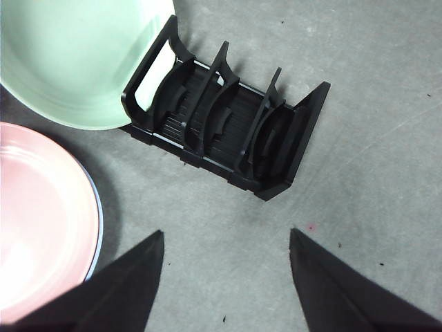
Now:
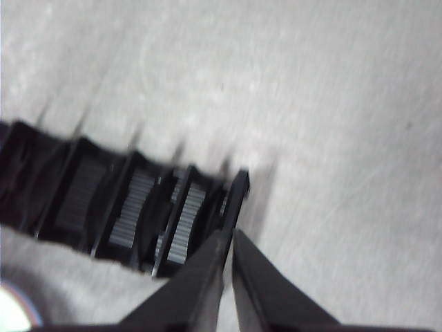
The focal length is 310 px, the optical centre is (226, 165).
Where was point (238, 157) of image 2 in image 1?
[293, 84]
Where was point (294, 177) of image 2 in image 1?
[338, 113]
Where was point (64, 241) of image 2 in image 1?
[134, 113]
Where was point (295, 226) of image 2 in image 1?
[336, 153]
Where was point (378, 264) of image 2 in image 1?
[398, 194]
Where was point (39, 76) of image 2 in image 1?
out of view
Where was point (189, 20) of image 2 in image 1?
out of view
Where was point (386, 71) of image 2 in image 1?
[416, 48]
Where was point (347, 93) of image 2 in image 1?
[386, 56]
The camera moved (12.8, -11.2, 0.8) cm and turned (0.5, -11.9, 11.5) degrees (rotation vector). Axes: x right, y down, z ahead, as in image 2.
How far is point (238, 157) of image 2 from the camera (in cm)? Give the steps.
Match in image 1: (293, 84)
Lens distortion: small
Without the rotation = (293, 84) rotated by (-0.5, 11.9, -11.5) degrees = (345, 63)
Parallax in x = 345 − 238 = 107 px
Pixels from centre = 345 − 226 = 119 px
Depth = (focal length × move right − pixels from centre × move ahead) / parallax = (310 × 12.8 − 119 × 0.8) / 107 = (3968 − 95.2) / 107 = 3872.8 / 107 = 36.2 cm
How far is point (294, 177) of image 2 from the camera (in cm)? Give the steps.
Match in image 1: (338, 113)
Lens distortion: small
Without the rotation = (338, 113) rotated by (-0.5, 11.9, -11.5) degrees = (403, 80)
Parallax in x = 403 − 294 = 109 px
Pixels from centre = 403 − 226 = 177 px
Depth = (focal length × move right − pixels from centre × move ahead) / parallax = (310 × 12.8 − 177 × 0.8) / 109 = (3968 − 141.6) / 109 = 3826.4 / 109 = 35.1 cm
